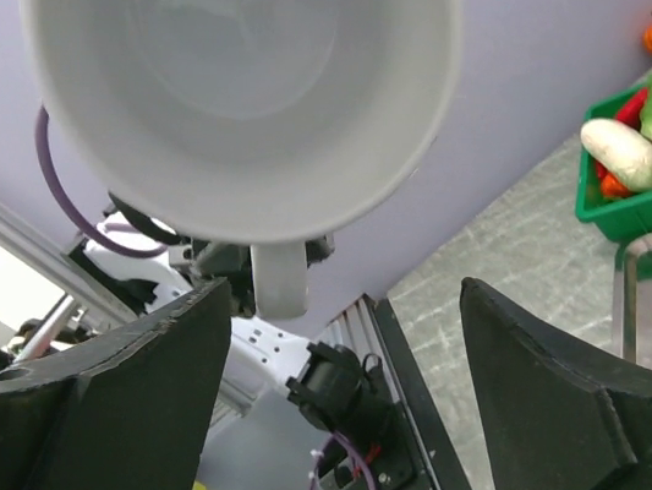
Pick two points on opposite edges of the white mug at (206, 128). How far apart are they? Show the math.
Physical span ≈ 8.9 cm
Opposite edges: (61, 128), (437, 128)
Span in the image = 437 − 61 = 376 px
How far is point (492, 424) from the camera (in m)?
0.114
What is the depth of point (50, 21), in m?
0.103
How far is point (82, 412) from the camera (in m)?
0.072
